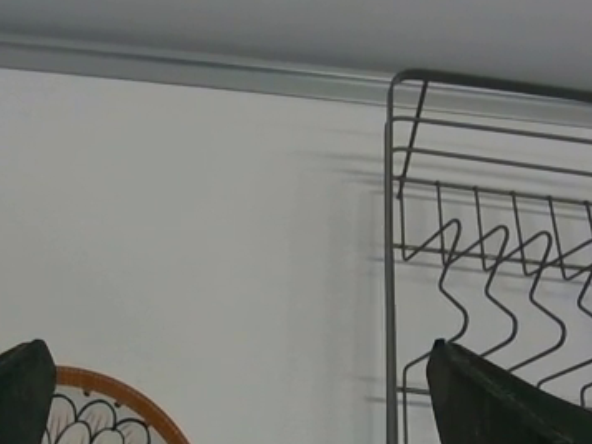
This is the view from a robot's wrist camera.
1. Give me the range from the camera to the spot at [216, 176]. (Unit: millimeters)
That's 510 mm.
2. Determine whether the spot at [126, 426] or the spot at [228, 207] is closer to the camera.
The spot at [126, 426], by the look of it.
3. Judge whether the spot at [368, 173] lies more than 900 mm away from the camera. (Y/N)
N
